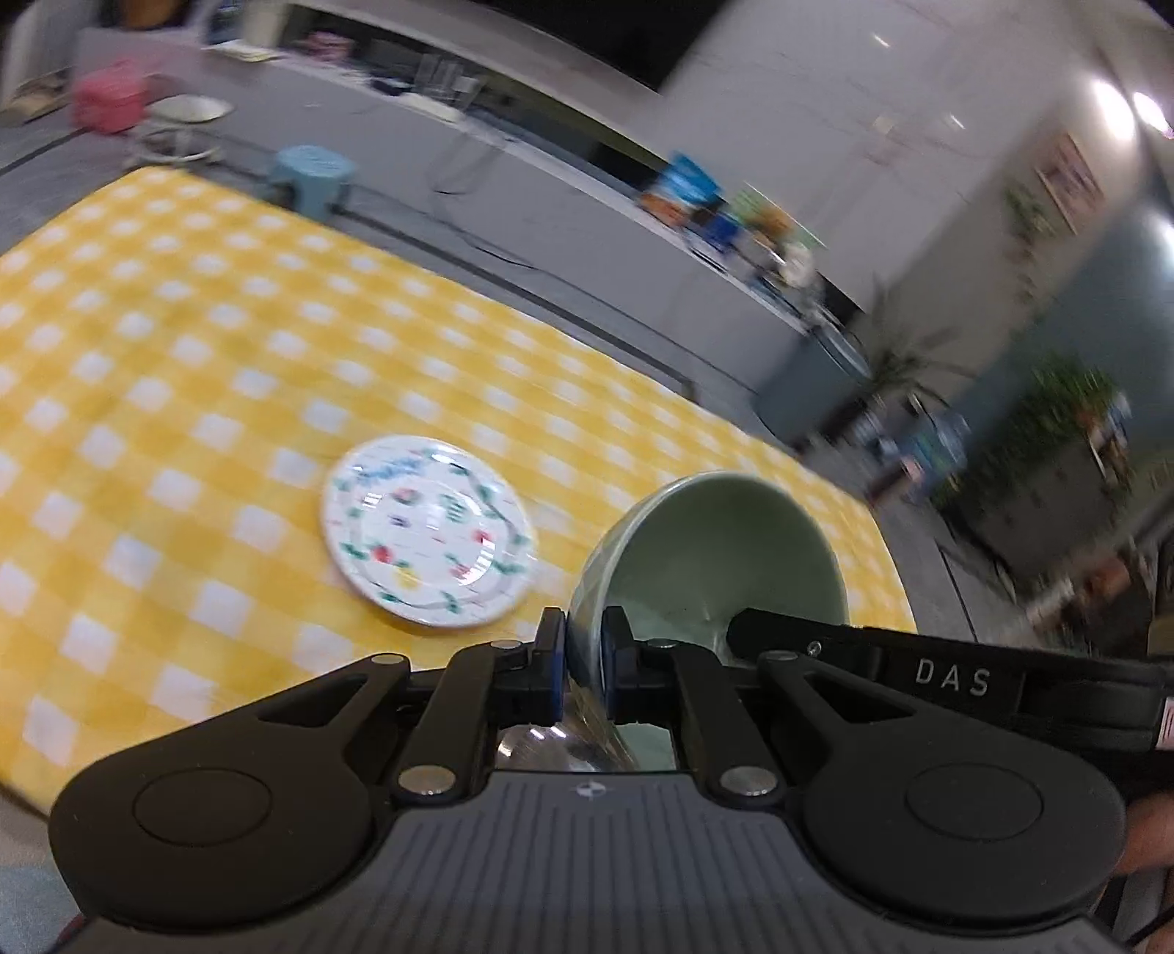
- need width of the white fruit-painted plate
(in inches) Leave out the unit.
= 5.9
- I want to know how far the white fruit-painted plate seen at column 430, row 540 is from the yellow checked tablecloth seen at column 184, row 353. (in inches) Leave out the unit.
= 9.5
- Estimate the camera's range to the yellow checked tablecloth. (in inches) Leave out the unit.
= 12.5
